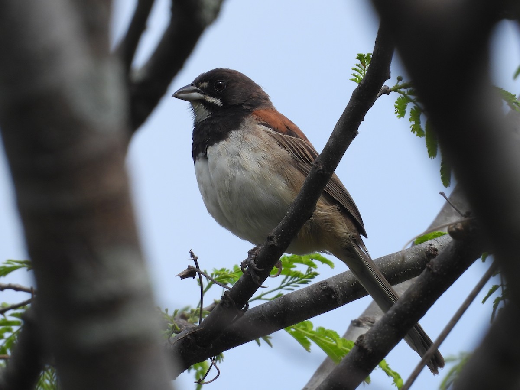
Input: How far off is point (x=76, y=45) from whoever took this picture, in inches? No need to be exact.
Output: 8 in
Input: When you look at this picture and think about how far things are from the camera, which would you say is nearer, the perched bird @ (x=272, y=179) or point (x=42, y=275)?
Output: point (x=42, y=275)
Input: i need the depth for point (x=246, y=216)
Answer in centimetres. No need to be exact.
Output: 38 cm
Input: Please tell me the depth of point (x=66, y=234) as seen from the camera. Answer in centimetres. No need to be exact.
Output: 19 cm
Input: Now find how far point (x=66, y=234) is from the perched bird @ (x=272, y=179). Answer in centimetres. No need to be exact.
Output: 20 cm
